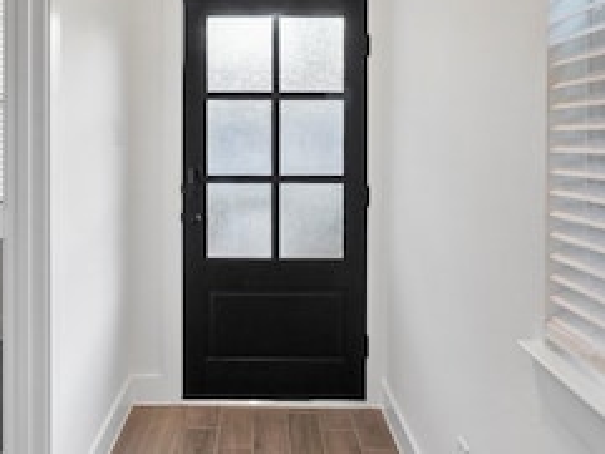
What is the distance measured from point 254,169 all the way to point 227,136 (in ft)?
0.71

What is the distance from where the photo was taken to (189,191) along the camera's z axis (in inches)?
128

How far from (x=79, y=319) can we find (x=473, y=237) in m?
1.38

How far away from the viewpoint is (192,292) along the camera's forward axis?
3.32m

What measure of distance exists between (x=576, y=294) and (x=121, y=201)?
7.06 feet

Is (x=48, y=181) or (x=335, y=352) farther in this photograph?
(x=335, y=352)

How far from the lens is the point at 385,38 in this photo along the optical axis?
314 centimetres

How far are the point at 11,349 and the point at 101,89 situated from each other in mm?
1115

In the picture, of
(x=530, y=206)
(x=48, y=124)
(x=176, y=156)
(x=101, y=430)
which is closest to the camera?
(x=530, y=206)

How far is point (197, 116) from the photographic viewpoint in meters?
3.20

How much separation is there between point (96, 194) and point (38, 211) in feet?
2.05

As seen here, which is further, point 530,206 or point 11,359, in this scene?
point 11,359

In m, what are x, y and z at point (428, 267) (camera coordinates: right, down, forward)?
(0.45, 0.13, 2.48)

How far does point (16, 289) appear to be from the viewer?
1898 millimetres

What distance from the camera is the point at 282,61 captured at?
320 cm

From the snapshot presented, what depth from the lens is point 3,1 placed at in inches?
70.9

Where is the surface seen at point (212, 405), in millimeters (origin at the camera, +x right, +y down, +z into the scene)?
(-469, 863, 3347)

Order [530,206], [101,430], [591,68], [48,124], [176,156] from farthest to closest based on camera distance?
[176,156]
[101,430]
[48,124]
[530,206]
[591,68]

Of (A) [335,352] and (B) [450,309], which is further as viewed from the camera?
(A) [335,352]

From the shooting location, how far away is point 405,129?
2.83m

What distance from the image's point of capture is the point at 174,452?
2866mm

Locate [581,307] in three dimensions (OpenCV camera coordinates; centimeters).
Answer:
(53, 14, 134)

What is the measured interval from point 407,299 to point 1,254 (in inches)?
65.2
